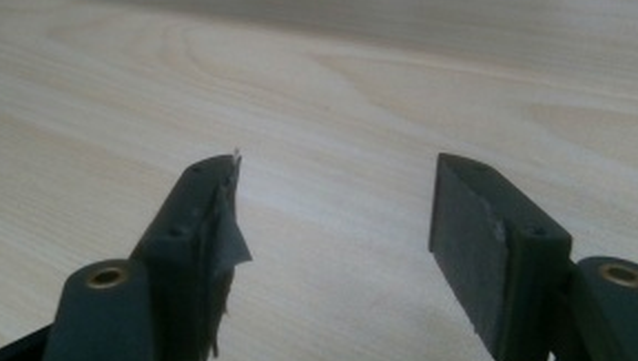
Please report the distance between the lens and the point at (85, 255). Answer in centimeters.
18.1 cm

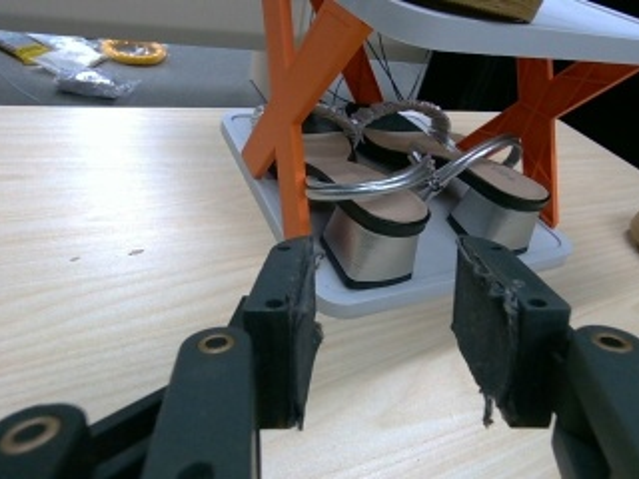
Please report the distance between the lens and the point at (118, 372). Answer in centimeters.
21.5 cm

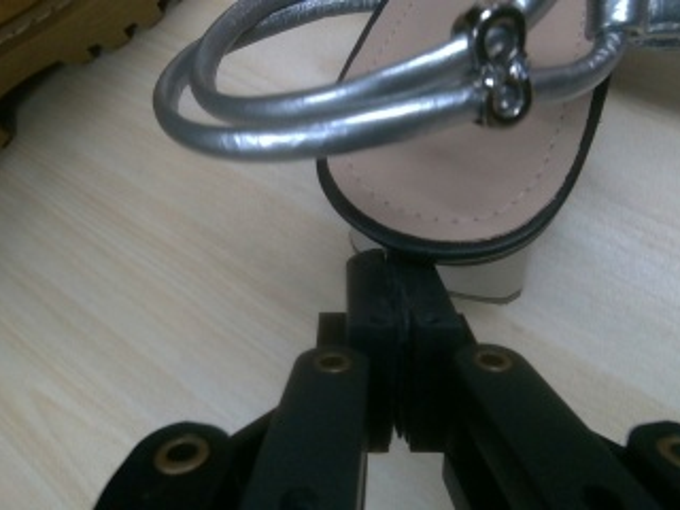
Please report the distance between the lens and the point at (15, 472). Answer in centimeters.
18.6 cm

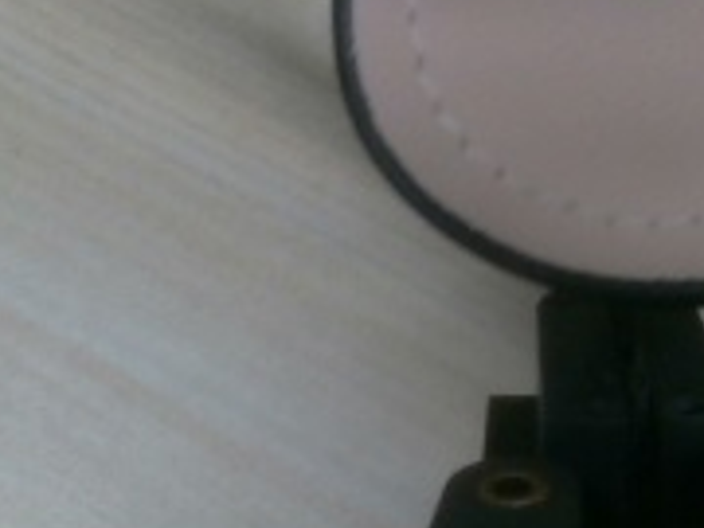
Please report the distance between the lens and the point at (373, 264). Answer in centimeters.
12.5 cm

